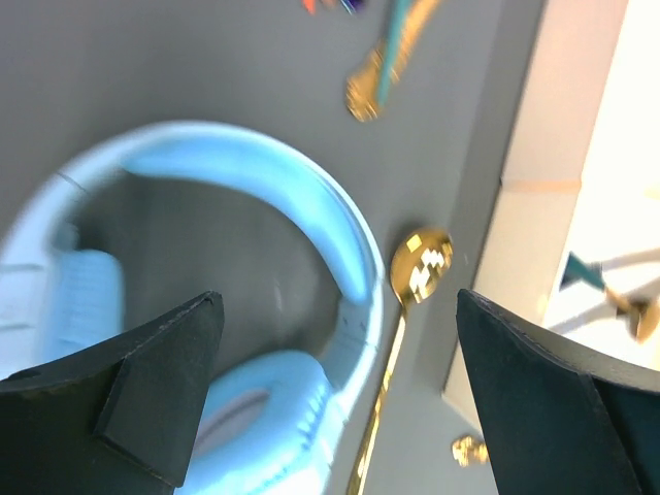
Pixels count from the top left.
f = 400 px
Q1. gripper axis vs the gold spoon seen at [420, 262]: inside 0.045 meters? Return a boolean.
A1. false

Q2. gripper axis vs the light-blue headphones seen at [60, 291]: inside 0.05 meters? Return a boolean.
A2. false

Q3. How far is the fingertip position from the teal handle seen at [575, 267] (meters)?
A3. It measures 0.252 meters.

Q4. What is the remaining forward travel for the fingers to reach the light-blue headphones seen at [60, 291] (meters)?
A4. 0.010 meters from the fingertips.

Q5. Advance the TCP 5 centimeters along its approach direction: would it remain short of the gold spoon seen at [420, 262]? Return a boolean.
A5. true

